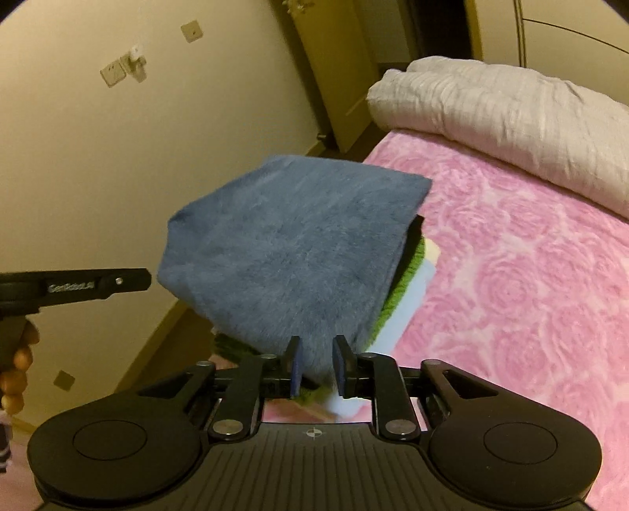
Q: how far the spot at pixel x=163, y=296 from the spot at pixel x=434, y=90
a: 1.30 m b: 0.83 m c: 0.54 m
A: a
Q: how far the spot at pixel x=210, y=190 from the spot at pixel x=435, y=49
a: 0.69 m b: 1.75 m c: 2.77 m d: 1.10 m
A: c
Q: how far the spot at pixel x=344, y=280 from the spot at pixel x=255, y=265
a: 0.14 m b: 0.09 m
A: b
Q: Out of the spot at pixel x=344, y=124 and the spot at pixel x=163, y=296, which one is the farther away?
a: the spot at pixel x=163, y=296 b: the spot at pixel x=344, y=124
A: b
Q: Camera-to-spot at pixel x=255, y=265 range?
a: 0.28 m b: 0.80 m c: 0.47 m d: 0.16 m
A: a
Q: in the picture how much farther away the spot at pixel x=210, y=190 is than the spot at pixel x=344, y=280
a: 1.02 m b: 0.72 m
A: a
